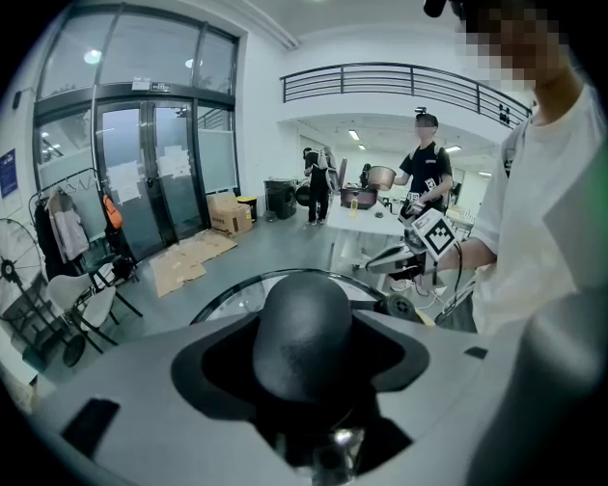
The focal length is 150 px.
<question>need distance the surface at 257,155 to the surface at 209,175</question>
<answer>A string stretched from the surface at 257,155 to the surface at 209,175 would measure 1.16 metres.</answer>
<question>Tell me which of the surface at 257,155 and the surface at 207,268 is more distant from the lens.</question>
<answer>Of the surface at 257,155 and the surface at 207,268, the one sitting further away is the surface at 257,155.</answer>
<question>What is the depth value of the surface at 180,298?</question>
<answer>By my estimate, the surface at 180,298 is 1.19 metres from the camera.</answer>
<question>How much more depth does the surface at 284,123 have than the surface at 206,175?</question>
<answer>The distance from the camera to the surface at 284,123 exceeds that to the surface at 206,175 by 0.98 metres.</answer>
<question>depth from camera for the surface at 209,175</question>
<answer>The camera depth at the surface at 209,175 is 2.46 metres.</answer>
